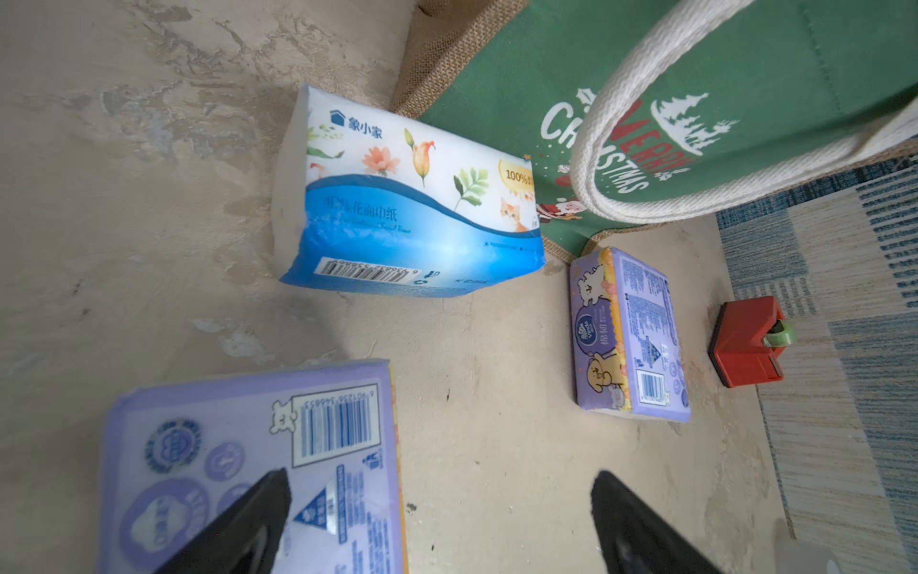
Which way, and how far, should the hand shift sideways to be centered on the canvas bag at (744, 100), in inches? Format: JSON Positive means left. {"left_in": -6.0}
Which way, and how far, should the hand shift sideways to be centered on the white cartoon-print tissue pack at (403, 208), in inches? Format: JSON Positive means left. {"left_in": 0.7}
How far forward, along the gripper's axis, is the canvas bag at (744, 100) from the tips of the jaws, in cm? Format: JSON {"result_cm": 12.0}
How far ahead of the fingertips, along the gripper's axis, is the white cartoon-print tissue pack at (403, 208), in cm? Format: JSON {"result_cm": 7.4}
